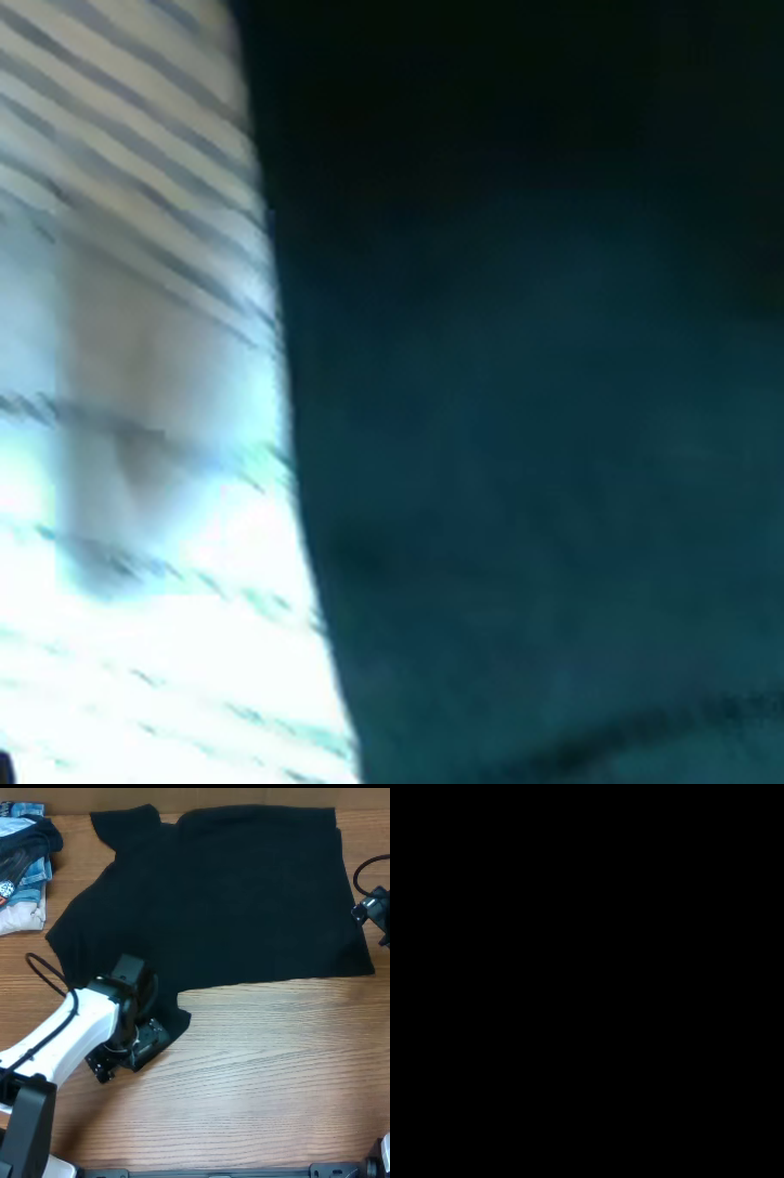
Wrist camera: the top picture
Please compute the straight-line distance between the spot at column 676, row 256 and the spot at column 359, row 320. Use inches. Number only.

1.0

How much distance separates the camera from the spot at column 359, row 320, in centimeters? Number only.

9.0

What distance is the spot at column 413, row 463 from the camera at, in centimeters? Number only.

9.7

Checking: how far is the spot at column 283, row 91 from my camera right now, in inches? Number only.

3.2

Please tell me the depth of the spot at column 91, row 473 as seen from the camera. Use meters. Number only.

0.102

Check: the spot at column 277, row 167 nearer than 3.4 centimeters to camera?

No.

